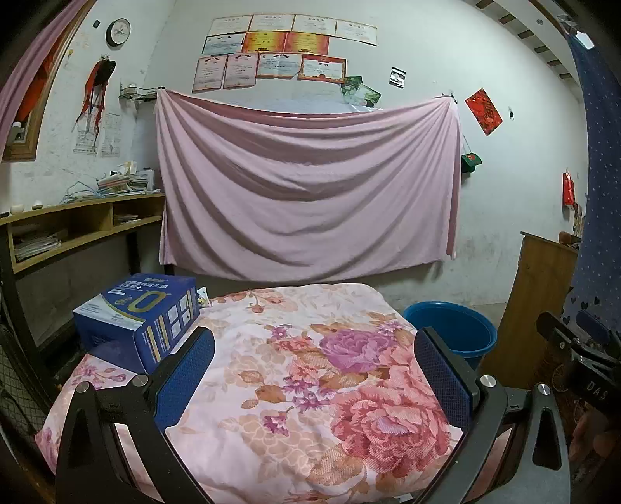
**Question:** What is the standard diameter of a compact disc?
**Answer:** A standard compact disc is 12 centimetres in diameter.

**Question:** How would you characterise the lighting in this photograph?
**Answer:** Soft, fairly even indoor lighting

**Question:** depth check: the floral quilt located at column 310, row 372 vs the spot at pixel column 264, row 289, which is farther
**Answer:** spot at pixel column 264, row 289

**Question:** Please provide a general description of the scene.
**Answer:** The photograph shows a room with a bed covered in floral fabric, with a blue box resting on it and a blue tub nearby. A plain pink cloth hangs across the far wall beneath rows of certificates, and a shelf holding papers stands to the left. The dark jaws of a gripper are visible in the foreground.

**Question:** Find the difference in distance from the camera, the small printed scrap located at column 203, row 296 versus the blue carton located at column 137, row 320. [millimeters] Digits only.
**Answer:** 220

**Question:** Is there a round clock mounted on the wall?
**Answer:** Yes, at the upper left

**Question:** Depth to the pink sheet located at column 306, row 190, please. [millimeters] Digits only.
**Answer:** 1230

